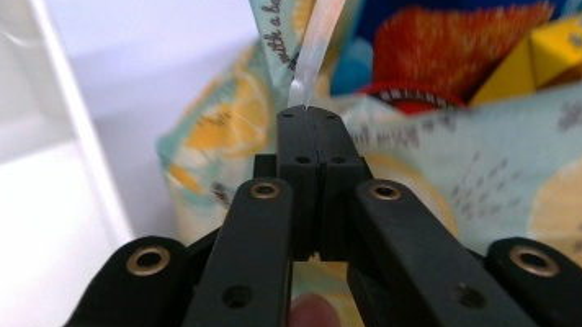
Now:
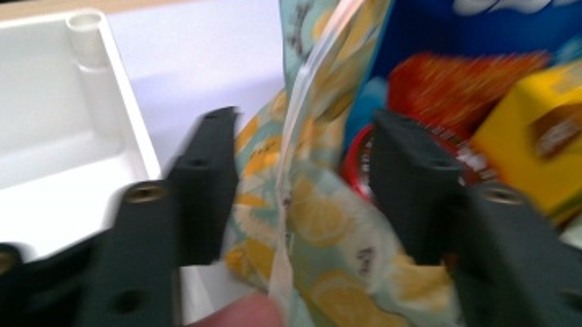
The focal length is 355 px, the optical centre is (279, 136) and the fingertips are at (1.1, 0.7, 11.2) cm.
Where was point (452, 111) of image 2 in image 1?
[447, 74]
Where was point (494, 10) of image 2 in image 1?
out of view
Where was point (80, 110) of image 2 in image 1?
[21, 91]
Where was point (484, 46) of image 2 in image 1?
out of view
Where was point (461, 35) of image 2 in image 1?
out of view
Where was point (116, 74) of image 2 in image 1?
[52, 49]
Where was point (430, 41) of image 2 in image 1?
out of view
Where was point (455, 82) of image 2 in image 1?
[450, 40]
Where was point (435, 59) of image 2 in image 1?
[429, 14]
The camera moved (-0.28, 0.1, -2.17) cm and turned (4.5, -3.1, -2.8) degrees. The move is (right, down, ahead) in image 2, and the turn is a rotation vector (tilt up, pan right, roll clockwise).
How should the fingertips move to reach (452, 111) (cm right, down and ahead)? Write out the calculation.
Match in image 1: (447, 74)
Lens distortion: small
With the camera's turn undone = (447, 74) rotated by (-4.5, 3.1, 2.8) degrees = (472, 110)
Shift in x = 472 - 452 = 20 px
Pixels from centre = 472 - 279 = 193 px
Depth = (focal length * move right - pixels from centre * move ahead) / shift = (355 * (-0.28) - 193 * (-2.17)) / 20 = (-99.4 - (-418.81)) / 20 = 319.41 / 20 = 16.0 cm
Right of the camera = (x - centre x) * depth / focal length = (452 - 279) * 16.0 / 355 = 7.8 cm
Down from the camera = (y - centre y) * depth / focal length = (111 - 136) * 16.0 / 355 = -1.1 cm
Offset = (right, down, depth) - fingertips = (7.8, -1.1, 16.0) - (1.1, 0.7, 11.2) = (6.7, -1.8, 4.8) cm
Between the fingers? no
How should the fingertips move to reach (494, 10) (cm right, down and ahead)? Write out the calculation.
Match in image 1: out of view, so can't triangulate
Depth by eye ~ 12.7 cm
Right of the camera = (x - centre x) * depth / focal length = (494 - 279) * 12.7 / 355 = 7.7 cm
Down from the camera = (y - centre y) * depth / focal length = (10 - 136) * 12.7 / 355 = -4.5 cm
Offset = (right, down, depth) - fingertips = (7.7, -4.5, 12.7) - (1.1, 0.7, 11.2) = (6.6, -5.2, 1.5) cm
Between the fingers? no
